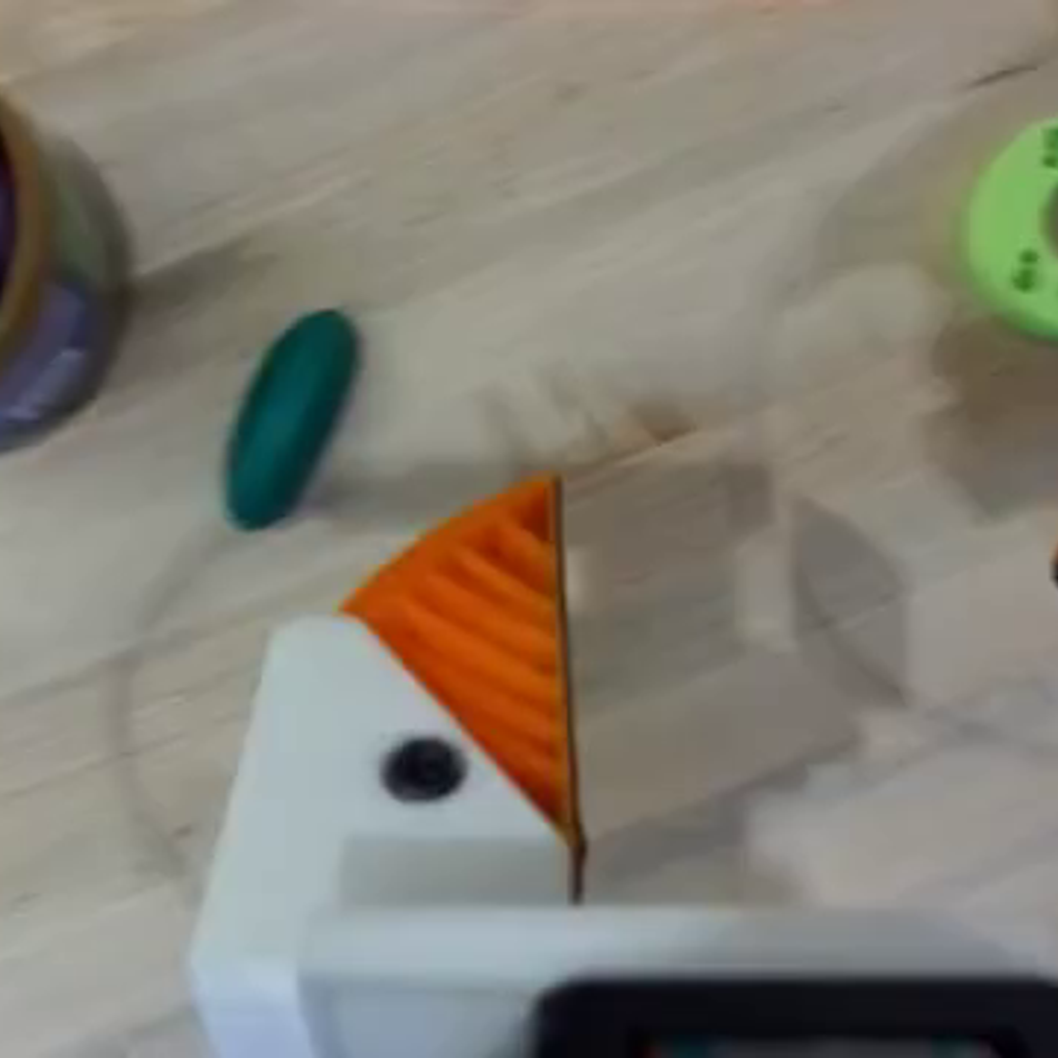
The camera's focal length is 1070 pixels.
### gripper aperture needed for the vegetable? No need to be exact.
36 millimeters

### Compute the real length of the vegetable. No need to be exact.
91 millimeters

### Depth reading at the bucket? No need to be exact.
364 millimeters

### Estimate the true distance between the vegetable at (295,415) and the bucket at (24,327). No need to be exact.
95 millimeters

